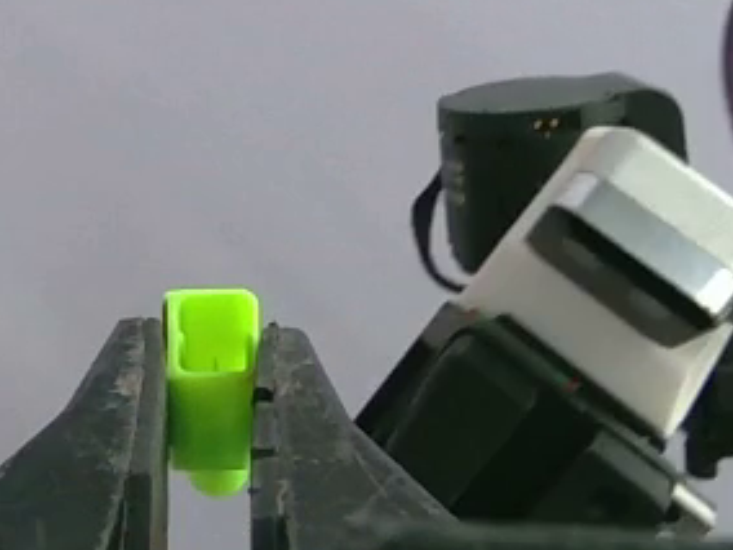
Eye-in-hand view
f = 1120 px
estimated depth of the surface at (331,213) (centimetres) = 74.2
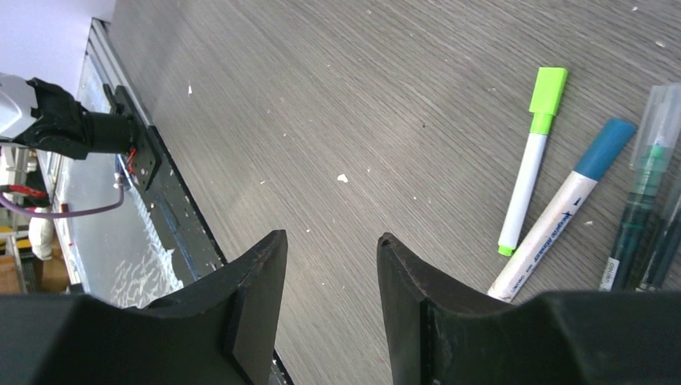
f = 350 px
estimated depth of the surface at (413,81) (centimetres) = 24.6
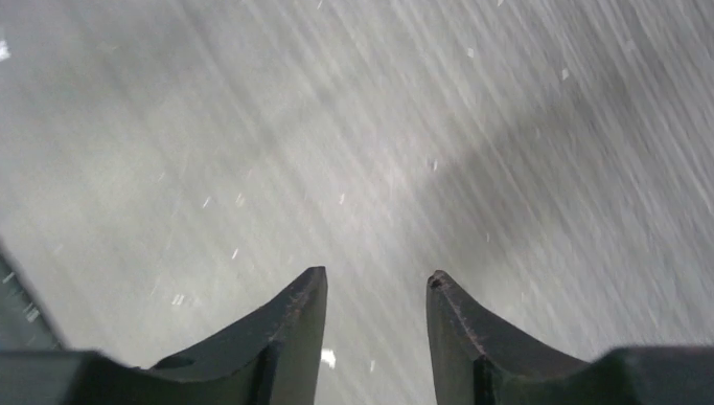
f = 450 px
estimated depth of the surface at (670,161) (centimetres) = 18.7
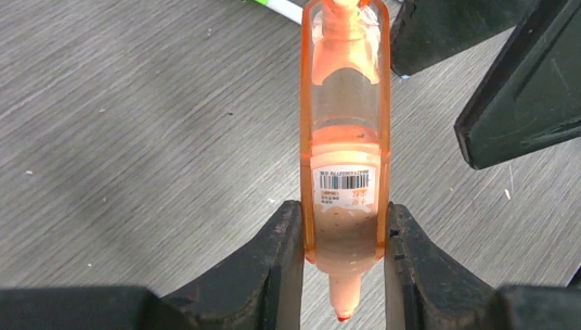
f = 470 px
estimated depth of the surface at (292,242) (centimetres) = 11.4
